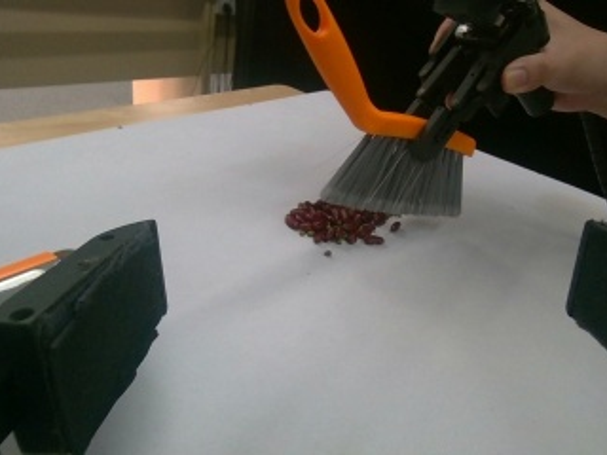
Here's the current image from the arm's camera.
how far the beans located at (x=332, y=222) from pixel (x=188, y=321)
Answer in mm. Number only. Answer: 159
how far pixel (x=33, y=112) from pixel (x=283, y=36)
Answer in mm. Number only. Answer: 929
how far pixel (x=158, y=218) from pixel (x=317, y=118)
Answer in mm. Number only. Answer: 344
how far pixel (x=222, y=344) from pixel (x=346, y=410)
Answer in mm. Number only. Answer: 77
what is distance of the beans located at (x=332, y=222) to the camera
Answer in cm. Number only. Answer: 35.9
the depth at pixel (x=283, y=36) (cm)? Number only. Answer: 139.9
